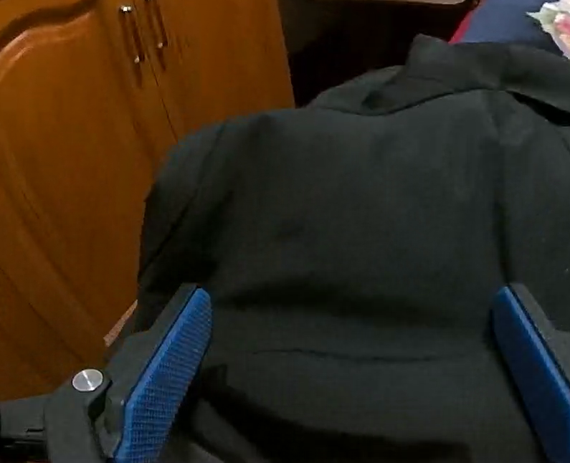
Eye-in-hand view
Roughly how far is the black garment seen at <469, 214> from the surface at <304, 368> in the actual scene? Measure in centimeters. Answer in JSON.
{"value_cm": 6.5}

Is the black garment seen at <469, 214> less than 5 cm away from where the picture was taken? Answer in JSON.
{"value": false}

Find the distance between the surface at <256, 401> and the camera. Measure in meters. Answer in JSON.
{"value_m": 0.104}

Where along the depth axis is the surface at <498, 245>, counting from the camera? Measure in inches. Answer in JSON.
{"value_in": 4.7}

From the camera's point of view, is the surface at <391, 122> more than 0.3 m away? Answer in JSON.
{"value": false}

